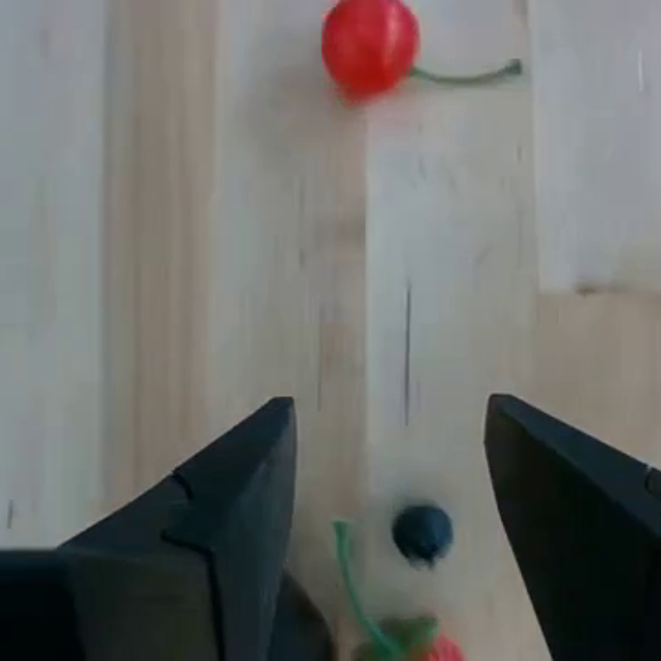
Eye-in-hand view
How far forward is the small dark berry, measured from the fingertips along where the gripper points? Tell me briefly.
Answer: Roughly 2.7 cm.
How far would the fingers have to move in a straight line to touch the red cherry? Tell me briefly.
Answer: Roughly 10.0 cm.
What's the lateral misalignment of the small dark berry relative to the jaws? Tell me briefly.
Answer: 0.8 cm right, more or less.
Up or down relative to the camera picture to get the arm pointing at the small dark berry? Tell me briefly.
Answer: Down.
